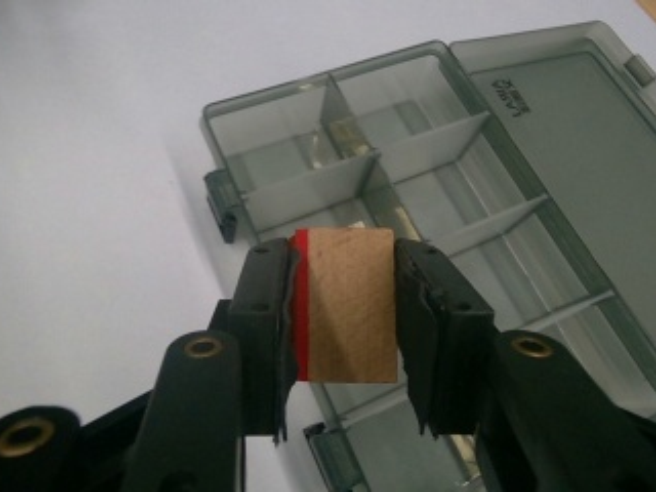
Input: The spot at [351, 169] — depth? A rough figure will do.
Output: 205 mm
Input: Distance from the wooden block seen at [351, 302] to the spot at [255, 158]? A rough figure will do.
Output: 165 mm
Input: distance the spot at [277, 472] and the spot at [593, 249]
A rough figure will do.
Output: 191 mm
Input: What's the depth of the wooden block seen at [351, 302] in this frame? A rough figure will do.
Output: 89 mm
